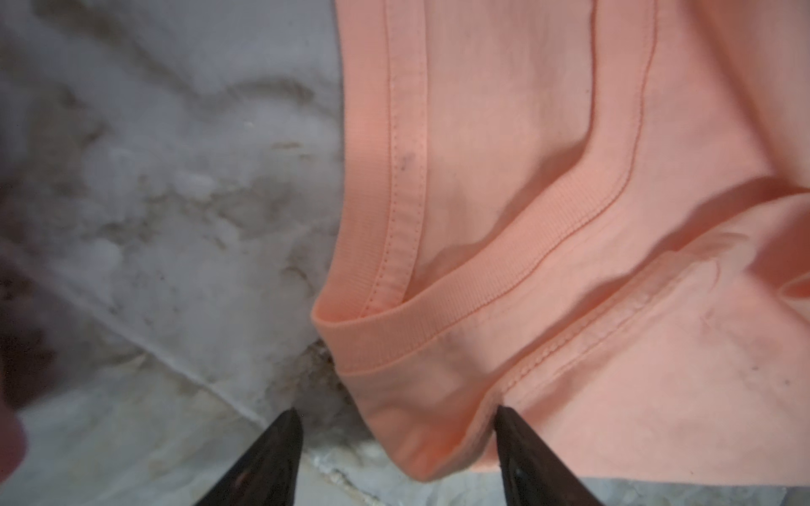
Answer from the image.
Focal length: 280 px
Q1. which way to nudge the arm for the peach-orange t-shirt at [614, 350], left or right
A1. right

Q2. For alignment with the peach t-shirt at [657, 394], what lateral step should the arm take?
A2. right: 99 millimeters

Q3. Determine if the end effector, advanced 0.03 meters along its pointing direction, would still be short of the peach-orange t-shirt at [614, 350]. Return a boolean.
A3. false

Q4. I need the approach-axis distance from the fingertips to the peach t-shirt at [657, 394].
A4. 13 millimeters

